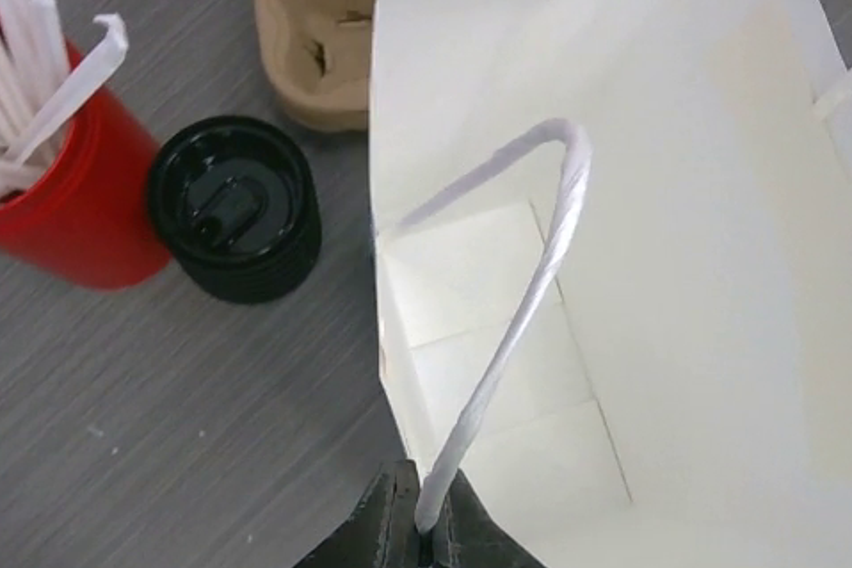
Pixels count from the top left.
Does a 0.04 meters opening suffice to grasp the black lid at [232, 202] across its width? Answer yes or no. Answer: no
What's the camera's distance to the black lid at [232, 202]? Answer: Estimated at 39.2 centimeters.
